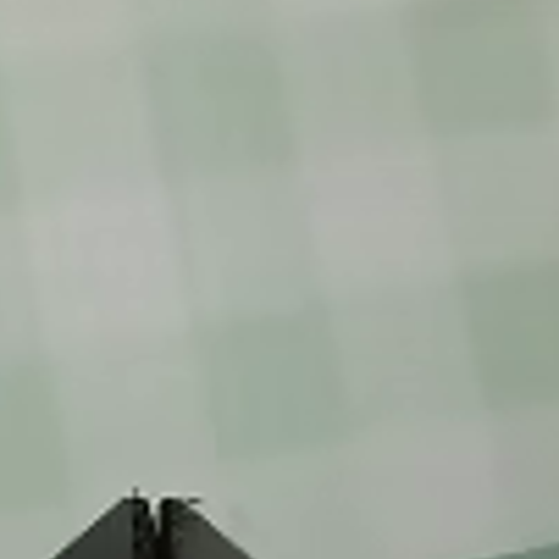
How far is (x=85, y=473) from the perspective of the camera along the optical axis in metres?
0.348

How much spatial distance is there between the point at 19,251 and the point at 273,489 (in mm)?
94

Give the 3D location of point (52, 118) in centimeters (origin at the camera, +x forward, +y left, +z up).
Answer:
(36.1, 6.2, 4.4)

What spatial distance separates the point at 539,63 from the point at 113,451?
168 millimetres

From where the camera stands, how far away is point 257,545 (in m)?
0.355

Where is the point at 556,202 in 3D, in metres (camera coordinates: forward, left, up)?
(0.392, -0.079, 0.022)

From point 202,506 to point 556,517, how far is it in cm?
10.0

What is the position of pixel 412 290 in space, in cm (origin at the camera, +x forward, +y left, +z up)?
(37.7, -3.7, -0.3)

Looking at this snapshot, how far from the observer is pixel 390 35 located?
38.7cm

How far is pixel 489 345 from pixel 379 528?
6.1 centimetres

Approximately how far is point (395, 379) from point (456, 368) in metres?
0.018

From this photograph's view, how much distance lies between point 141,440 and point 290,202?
3.08 inches

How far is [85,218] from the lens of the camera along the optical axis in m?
0.359

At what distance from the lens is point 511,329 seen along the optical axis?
382 mm

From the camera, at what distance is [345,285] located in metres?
0.373

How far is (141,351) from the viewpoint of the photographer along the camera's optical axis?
35.6cm

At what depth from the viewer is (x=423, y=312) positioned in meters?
0.377

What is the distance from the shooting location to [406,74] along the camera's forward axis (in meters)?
0.387
